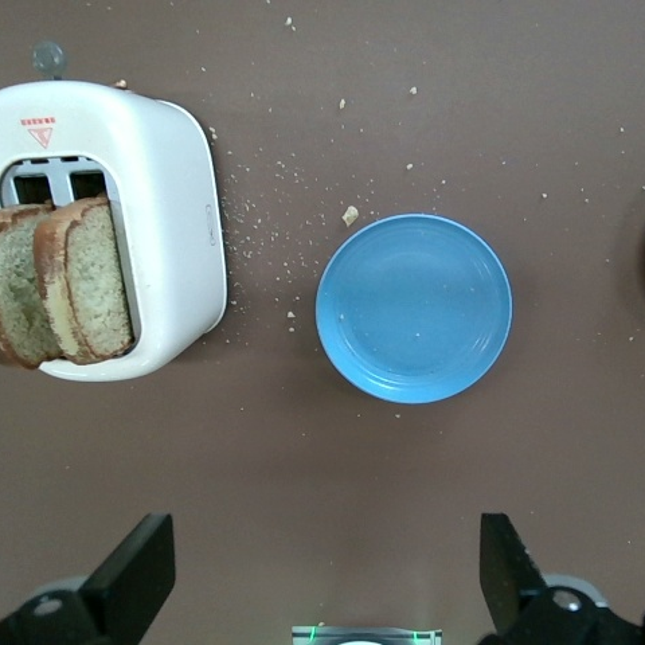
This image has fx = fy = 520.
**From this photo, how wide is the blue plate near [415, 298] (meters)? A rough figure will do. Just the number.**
0.20

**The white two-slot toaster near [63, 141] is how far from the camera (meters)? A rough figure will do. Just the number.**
0.36

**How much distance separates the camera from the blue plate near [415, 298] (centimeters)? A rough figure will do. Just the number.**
54

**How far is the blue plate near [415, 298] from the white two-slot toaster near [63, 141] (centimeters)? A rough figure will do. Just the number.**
34

